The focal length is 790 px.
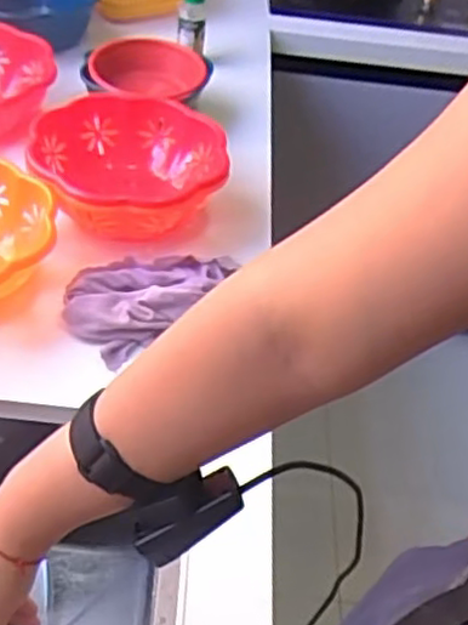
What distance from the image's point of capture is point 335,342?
353 millimetres

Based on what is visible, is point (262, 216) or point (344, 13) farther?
point (344, 13)

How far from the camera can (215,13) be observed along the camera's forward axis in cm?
138.5

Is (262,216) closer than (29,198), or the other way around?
(29,198)

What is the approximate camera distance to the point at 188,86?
46.28 inches

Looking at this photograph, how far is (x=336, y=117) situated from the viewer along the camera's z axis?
1604mm

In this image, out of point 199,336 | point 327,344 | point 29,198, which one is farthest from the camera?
point 29,198

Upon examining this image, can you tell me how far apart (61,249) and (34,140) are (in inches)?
5.84

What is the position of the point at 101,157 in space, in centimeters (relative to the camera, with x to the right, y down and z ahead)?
(-18.2, -21.0, 107.9)

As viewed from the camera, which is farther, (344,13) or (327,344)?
(344,13)

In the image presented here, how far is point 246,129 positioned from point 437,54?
589 mm

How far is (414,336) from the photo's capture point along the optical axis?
33.8cm

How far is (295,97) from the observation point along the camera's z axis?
1.58 metres

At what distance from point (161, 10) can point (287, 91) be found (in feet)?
0.95

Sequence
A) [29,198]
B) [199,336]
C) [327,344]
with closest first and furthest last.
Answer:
1. [327,344]
2. [199,336]
3. [29,198]

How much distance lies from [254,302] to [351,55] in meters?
1.34

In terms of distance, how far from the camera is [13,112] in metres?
1.08

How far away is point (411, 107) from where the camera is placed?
63.99 inches

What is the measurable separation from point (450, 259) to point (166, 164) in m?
0.80

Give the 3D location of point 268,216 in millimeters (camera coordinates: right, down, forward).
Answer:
(45, -128, 1081)

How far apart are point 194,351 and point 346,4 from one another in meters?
1.40

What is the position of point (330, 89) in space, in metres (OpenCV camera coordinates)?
(0.185, -0.432, 1.589)

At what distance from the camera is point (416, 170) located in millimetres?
311
